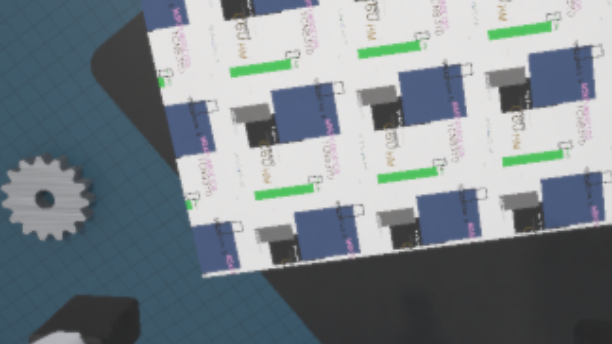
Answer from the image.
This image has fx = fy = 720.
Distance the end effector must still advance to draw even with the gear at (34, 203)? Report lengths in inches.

10.7 in

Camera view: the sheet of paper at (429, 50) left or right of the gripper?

right

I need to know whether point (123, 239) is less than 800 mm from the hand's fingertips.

yes

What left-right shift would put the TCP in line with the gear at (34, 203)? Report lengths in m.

left 0.212 m

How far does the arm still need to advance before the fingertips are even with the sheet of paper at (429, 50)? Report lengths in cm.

29.1 cm

